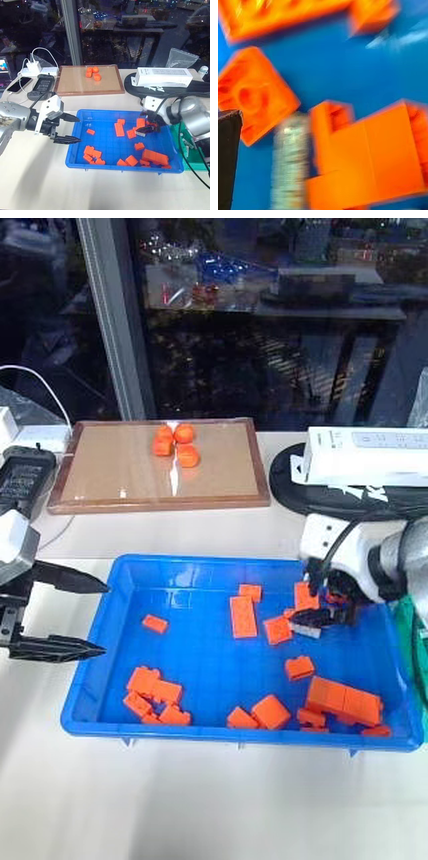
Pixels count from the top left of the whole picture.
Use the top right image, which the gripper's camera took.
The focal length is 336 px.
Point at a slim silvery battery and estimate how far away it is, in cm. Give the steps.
Position in the image: (291, 161)
Opposite edges: (272, 160), (309, 162)
Size in the image = √((309 - 272)² + (162 - 160)²) = 37 px
Actual size ≈ 1.7 cm
Depth = focal length × actual size / size in the image = 336 × 1.7 / 37 = 15.4 cm
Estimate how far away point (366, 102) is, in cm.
16.2
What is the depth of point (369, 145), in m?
0.125
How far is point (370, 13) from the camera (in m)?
0.156
